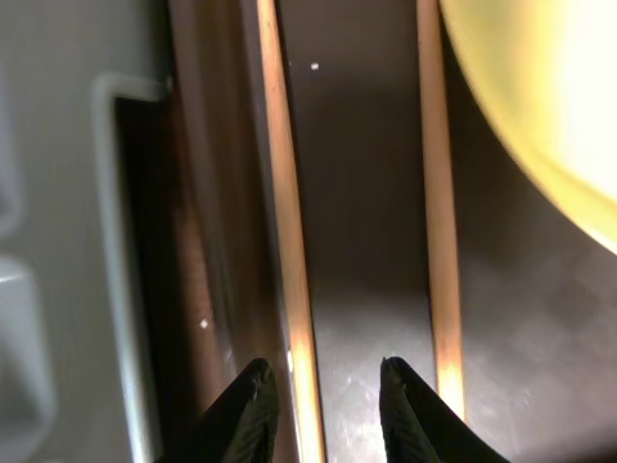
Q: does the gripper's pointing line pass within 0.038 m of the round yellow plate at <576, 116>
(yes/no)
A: No.
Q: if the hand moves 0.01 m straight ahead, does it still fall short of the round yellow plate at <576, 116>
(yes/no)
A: Yes.
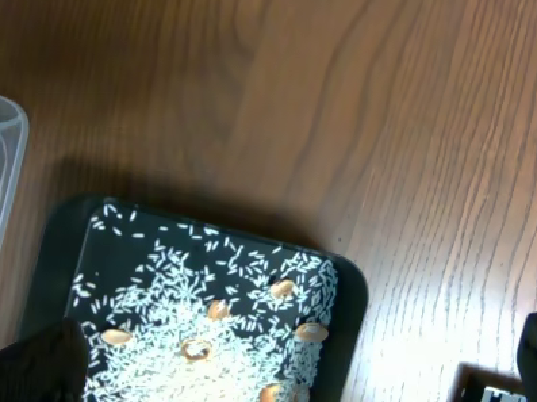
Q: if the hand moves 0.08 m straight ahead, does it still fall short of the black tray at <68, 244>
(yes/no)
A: Yes.
